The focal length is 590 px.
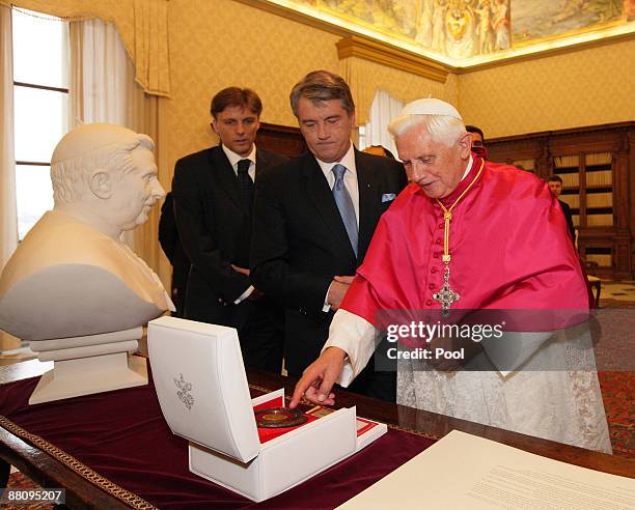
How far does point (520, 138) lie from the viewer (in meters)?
13.0

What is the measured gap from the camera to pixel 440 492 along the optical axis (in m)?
1.04

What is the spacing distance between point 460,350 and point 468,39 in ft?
44.5

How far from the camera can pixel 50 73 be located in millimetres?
6934

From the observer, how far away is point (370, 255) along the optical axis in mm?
2127

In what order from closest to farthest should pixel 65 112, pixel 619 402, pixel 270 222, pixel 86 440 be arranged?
1. pixel 86 440
2. pixel 270 222
3. pixel 619 402
4. pixel 65 112

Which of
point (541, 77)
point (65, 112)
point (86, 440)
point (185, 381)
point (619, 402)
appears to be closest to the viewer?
point (185, 381)

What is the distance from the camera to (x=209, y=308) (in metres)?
3.08

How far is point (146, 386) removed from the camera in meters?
1.90

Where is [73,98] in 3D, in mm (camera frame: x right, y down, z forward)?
(-2882, -1842, 6938)

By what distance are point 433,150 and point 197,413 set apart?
1.14 metres

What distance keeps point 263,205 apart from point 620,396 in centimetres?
380

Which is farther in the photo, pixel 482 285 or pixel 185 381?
pixel 482 285

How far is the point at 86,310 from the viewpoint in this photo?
183 centimetres

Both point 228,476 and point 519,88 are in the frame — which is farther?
point 519,88

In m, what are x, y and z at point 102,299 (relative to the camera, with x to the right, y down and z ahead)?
(-0.67, 0.14, 1.84)

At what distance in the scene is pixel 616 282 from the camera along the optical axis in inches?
465

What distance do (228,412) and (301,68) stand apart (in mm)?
9493

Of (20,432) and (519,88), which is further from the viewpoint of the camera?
(519,88)

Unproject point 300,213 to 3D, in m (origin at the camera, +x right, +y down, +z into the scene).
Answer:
(-0.07, -0.17, 2.41)

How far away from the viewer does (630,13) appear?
39.5ft

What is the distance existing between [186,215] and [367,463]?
2156 mm

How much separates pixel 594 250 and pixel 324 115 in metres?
11.7
